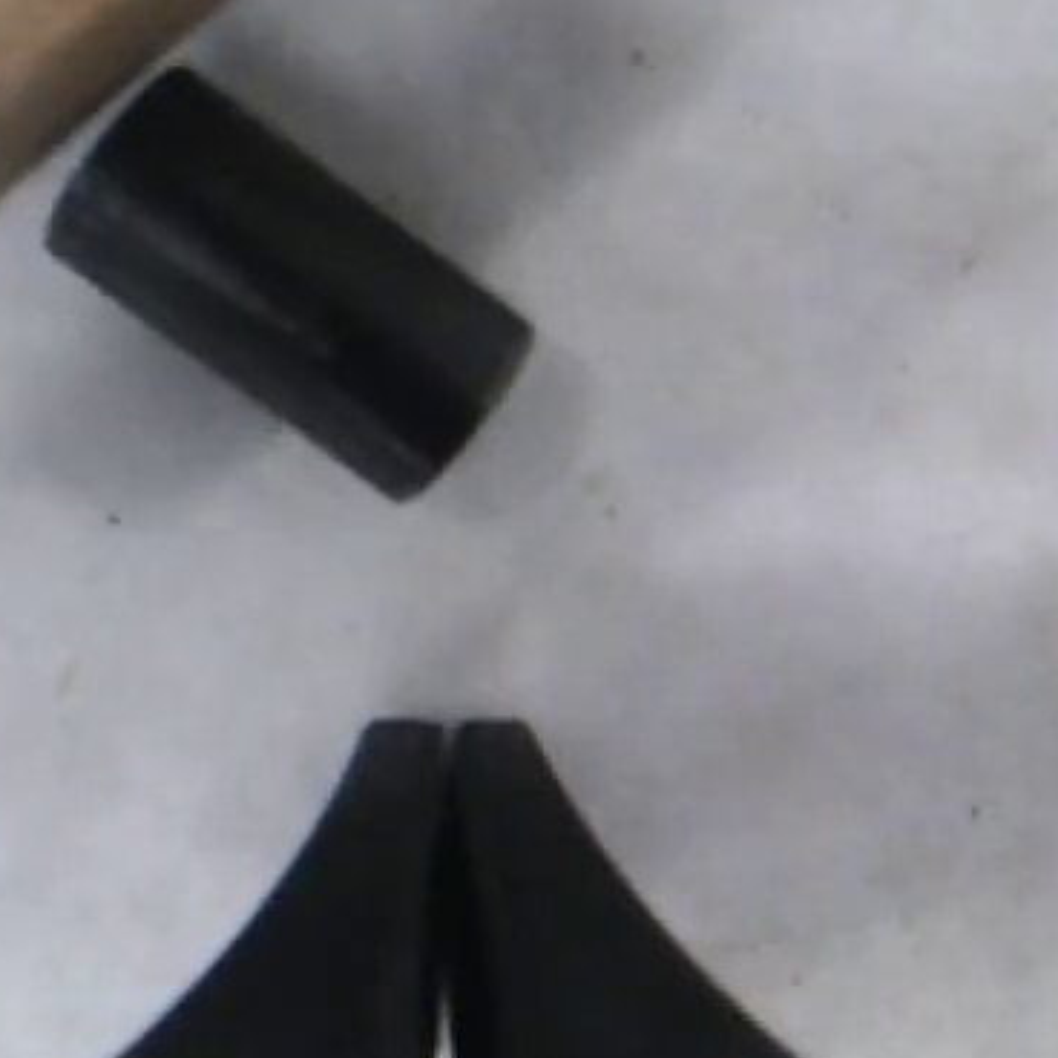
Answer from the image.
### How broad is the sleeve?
1.7 centimetres

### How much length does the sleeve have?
3.4 centimetres

